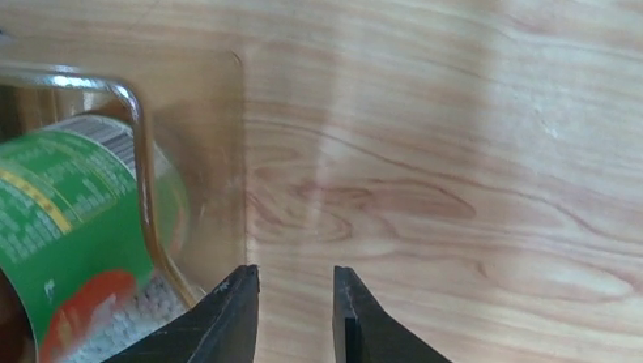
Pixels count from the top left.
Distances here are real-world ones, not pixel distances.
Input: Determine the distance from pixel column 35, row 324 to pixel column 388, row 127. No need to be exact.
Output: 10 centimeters
Input: Report the depth value at pixel column 388, row 127. No need to be exact.
Output: 16 centimeters
Input: Pixel column 35, row 324 vs pixel column 575, row 67: is the first one nearer the camera?
Output: yep
Input: Which sits closer to the camera, pixel column 323, row 56 or pixel column 69, row 244, in this frame?
Output: pixel column 69, row 244
Input: Distance between pixel column 620, row 179 and pixel column 69, row 244 please
No need to be exact.
Output: 14 centimeters
Input: Estimate the distance from the camera to pixel column 3, row 47. No need to be exact.
Output: 17 centimeters
Input: How far away from the viewer does pixel column 620, row 179 sit? No need to be exact.
Output: 15 centimeters
